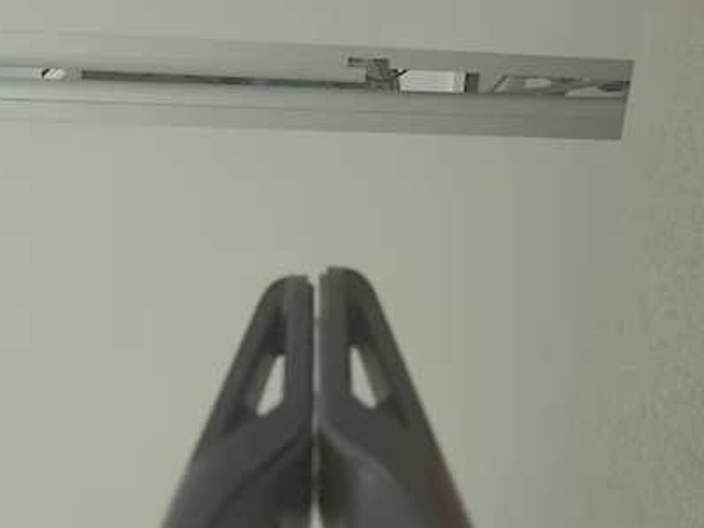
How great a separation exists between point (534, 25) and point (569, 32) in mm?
30

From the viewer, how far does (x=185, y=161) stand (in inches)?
30.11

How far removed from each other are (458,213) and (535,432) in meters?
0.23

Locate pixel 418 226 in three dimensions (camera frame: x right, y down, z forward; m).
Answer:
(0.059, -0.035, 0.784)

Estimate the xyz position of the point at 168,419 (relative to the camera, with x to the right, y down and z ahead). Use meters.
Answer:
(-0.179, 0.151, 0.840)

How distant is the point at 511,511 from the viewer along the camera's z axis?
2.865 ft

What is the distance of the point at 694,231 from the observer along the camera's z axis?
1.102 feet

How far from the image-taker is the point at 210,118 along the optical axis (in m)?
0.75

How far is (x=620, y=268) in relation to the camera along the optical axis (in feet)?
1.39

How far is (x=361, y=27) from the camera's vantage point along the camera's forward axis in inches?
28.57

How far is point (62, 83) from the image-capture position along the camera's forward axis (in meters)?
0.74

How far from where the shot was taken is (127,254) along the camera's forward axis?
31.06 inches

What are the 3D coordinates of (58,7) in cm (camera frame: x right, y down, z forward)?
(-24.9, -21.7, 71.4)

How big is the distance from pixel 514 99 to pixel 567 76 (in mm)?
48

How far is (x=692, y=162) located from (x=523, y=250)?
452 millimetres

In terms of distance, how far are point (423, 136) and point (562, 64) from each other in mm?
132

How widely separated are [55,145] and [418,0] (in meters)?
0.34

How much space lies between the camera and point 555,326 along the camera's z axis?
0.81 meters
